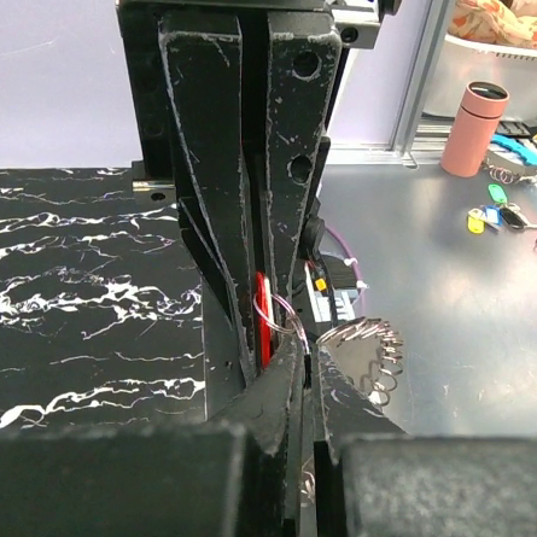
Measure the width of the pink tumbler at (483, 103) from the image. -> Approximately 2.4 inches
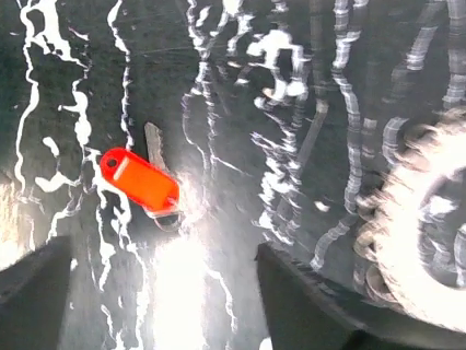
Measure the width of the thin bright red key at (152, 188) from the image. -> Approximately 0.9 inches
